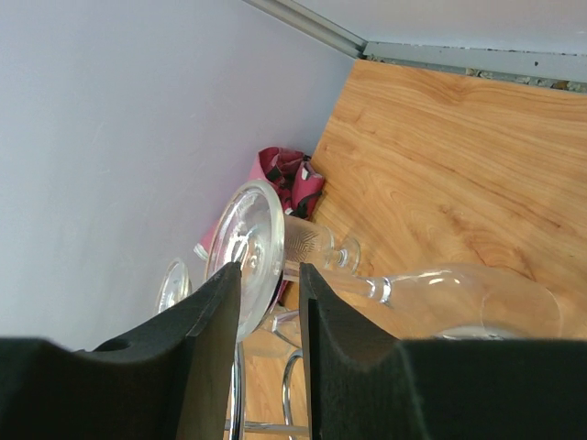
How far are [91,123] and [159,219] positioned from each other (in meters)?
0.202

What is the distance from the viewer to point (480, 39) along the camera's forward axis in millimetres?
406

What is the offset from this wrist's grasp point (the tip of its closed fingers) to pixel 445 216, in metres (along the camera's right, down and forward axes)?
(0.160, -0.022, 0.245)

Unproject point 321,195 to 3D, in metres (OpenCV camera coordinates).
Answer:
(0.045, -0.039, 0.635)

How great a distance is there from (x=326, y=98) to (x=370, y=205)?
0.986 ft

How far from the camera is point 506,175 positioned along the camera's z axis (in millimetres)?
344

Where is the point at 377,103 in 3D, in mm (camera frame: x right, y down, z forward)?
(119, -166, 559)

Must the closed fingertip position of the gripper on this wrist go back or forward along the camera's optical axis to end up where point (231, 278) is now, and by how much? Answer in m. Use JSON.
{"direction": "back", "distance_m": 0.024}

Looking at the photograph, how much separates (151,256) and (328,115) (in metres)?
0.434

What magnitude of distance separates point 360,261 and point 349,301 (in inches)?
2.01

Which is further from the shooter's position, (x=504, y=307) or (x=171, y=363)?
(x=504, y=307)

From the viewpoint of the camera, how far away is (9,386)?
3.1 centimetres

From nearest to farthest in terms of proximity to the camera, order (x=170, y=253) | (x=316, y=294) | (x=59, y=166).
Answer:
(x=316, y=294) → (x=59, y=166) → (x=170, y=253)

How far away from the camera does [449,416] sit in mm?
30

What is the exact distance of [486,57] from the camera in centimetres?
41.9

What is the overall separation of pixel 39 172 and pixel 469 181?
0.642 metres

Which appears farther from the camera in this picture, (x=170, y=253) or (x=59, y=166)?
(x=170, y=253)

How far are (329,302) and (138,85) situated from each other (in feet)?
2.074

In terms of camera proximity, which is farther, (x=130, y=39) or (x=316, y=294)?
(x=130, y=39)

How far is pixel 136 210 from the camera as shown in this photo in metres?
0.711

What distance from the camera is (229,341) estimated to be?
11.8 centimetres

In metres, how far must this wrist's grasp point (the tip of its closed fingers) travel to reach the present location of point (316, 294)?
0.046

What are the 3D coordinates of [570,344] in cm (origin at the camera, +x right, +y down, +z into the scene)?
(2.4, 1.1, 3.4)

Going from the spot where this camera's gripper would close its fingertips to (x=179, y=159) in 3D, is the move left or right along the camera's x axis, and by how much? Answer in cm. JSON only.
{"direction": "left", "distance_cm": 19.4}

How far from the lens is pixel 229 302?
11.7 centimetres

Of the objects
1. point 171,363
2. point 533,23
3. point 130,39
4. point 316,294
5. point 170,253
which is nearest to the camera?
point 171,363

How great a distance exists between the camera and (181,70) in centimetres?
63.4
